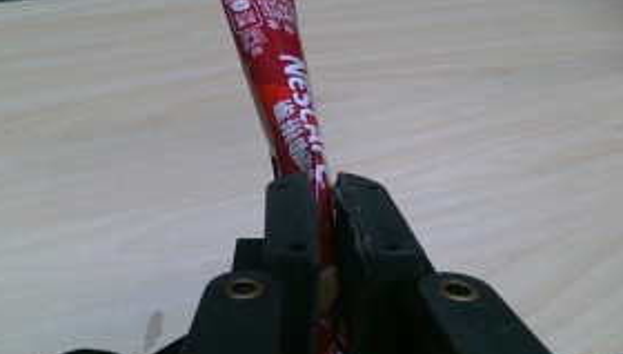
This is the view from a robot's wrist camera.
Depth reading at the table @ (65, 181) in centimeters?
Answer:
21.9
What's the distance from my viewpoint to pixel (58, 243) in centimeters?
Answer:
20.1
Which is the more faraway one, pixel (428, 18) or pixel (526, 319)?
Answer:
pixel (428, 18)
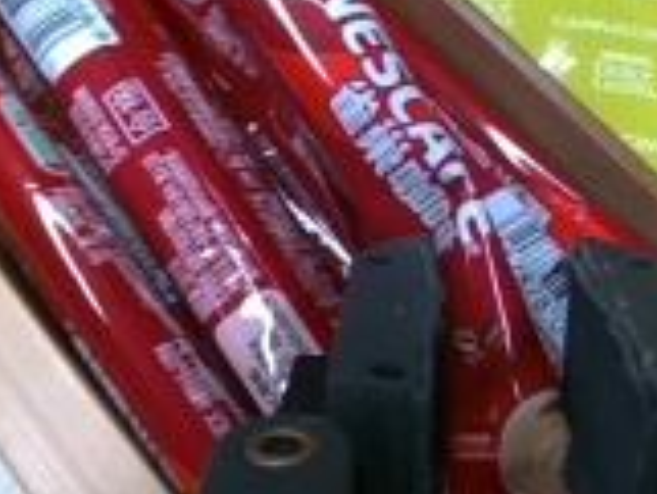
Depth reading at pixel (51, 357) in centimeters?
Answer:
10.7
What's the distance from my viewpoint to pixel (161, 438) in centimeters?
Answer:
10.2
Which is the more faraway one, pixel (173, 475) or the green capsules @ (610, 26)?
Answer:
green capsules @ (610, 26)
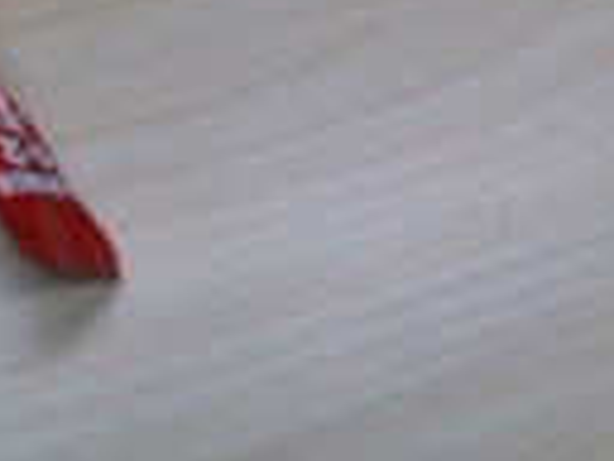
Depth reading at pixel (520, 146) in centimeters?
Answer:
23.3
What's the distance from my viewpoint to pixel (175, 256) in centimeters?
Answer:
21.0
